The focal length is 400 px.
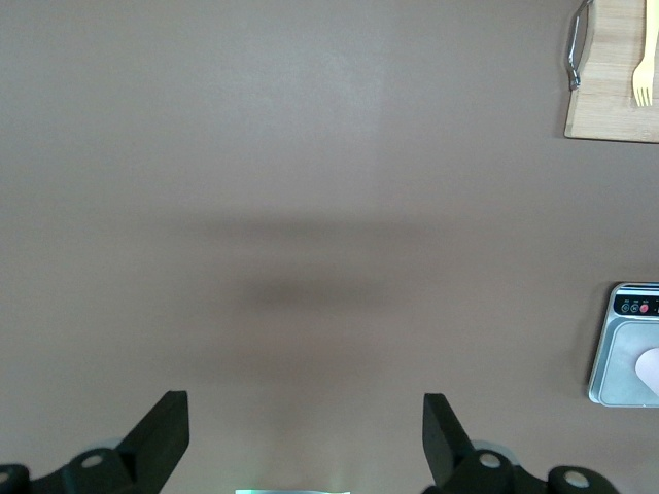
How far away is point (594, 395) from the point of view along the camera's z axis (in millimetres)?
623

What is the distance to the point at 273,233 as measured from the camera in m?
0.551

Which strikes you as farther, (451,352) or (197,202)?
(451,352)

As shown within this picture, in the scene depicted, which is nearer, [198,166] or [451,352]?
[198,166]

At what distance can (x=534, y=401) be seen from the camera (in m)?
0.645

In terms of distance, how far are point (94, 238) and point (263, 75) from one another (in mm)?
316

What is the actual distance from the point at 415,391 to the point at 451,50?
0.492 meters

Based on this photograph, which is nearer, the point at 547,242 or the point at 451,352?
the point at 547,242

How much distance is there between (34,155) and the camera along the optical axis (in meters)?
0.509

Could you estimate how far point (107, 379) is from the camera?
59.9cm

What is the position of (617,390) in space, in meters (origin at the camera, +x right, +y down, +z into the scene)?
(0.440, 0.215, 0.611)

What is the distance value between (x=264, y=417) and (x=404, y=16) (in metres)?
0.602

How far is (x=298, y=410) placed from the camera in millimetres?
628

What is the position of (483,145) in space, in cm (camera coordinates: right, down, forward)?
(20.2, -14.2, 53.3)

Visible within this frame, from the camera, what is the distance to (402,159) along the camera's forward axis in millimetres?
532

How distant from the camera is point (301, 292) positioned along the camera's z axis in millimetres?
576

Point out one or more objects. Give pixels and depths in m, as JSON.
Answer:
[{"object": "scale", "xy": [628, 360], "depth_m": 0.597}]

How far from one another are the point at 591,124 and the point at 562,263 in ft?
0.646
